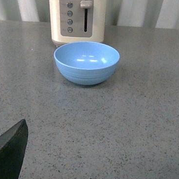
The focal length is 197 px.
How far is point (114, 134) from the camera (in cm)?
29.3
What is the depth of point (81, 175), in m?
0.237
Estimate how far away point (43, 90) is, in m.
0.384
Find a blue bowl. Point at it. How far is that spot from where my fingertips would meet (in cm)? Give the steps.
Where the fingertips would meet: at (106, 126), depth ≈ 10.2 cm
Blue bowl: at (87, 62), depth ≈ 46.1 cm
Forward = object depth − fingertip depth = 46.1 − 10.2 = 35.9 cm
Right of the fingertips ≈ -1.4 cm
Down from the fingertips ≈ -7.5 cm
Straight-line distance = √(forward² + right² + down²) = √(35.9² + (-1.4)² + (-7.5)²) = 36.7 cm
